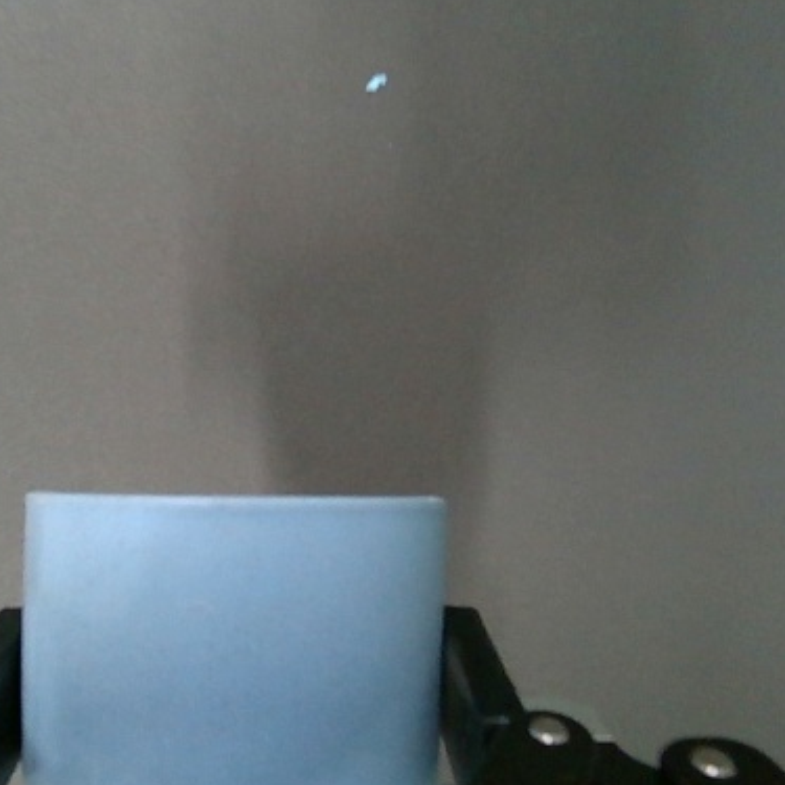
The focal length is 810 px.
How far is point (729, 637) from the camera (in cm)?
27.7
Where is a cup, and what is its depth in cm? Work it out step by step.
Location: (235, 652)
Edges: (23, 677), (437, 681)
Size in pixels = sqrt((437 - 23)^2 + (681 - 677)^2) = 414 px
True size: about 6.8 cm
Distance from the camera = focal length * true size / size in pixels = 810 * 6.8 / 414 = 13.3 cm
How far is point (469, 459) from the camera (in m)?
0.27
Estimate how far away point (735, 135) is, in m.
0.27
